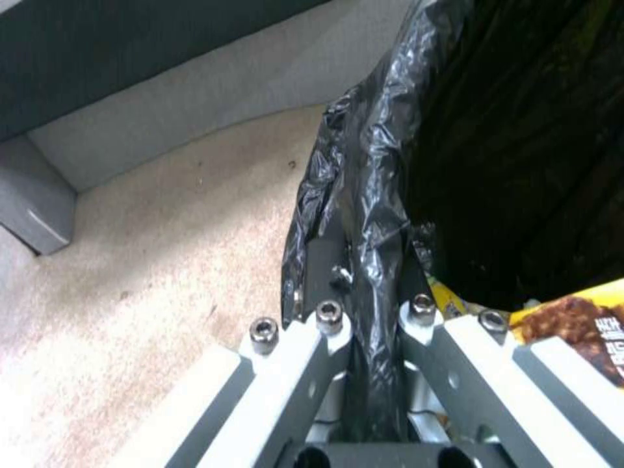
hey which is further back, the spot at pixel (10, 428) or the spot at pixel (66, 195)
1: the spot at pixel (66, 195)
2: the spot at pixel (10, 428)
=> 1
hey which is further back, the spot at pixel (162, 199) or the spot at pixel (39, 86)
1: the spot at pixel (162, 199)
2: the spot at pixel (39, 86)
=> 1
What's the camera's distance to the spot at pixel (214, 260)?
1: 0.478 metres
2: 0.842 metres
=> 1
